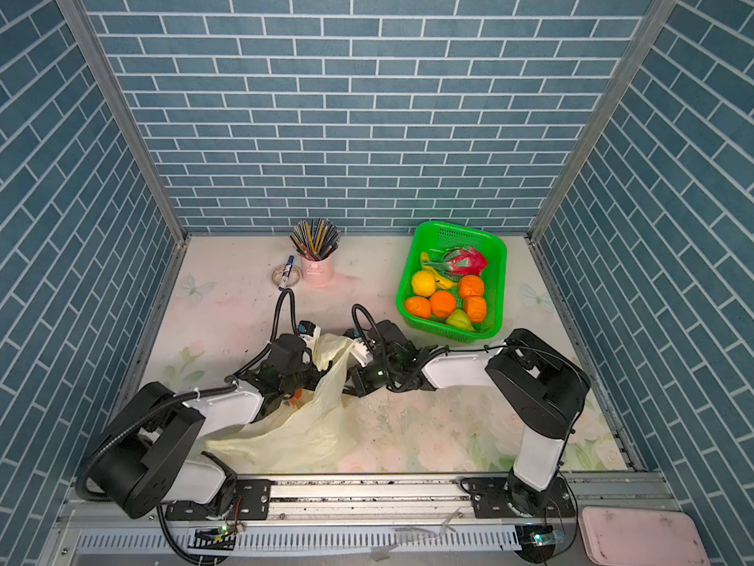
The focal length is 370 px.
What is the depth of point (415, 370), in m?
0.684
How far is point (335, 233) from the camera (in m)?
1.006
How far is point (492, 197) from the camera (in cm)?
116.6
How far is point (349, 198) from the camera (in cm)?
115.5
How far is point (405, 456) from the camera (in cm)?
81.3
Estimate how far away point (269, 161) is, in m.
1.057
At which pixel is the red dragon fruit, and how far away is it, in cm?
(461, 260), 106.5 cm
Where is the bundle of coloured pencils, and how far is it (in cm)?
(316, 240), 105.6 cm
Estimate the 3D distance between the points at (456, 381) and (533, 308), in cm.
58.0
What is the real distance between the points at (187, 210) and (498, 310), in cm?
97.0
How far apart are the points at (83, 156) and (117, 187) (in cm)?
13.3
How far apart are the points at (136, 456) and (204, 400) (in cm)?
10.0
